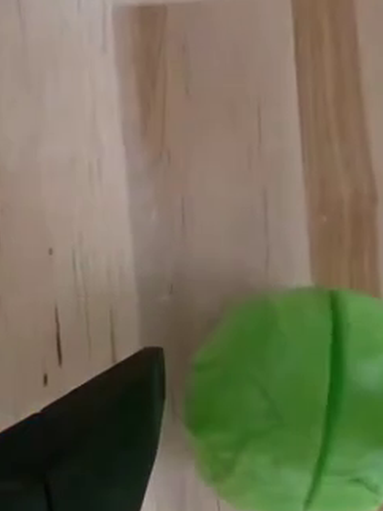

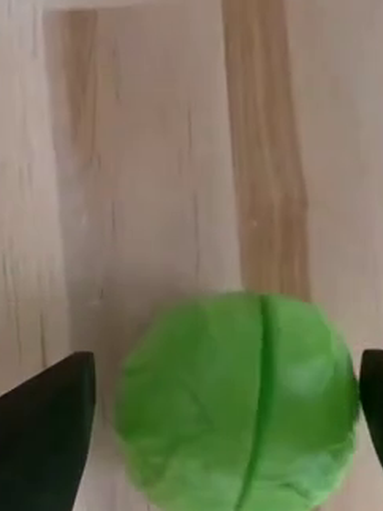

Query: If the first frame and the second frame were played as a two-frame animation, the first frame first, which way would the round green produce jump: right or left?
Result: Left
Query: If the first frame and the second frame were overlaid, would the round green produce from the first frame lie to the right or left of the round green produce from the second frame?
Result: Right
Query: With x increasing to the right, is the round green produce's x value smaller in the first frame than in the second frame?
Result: No
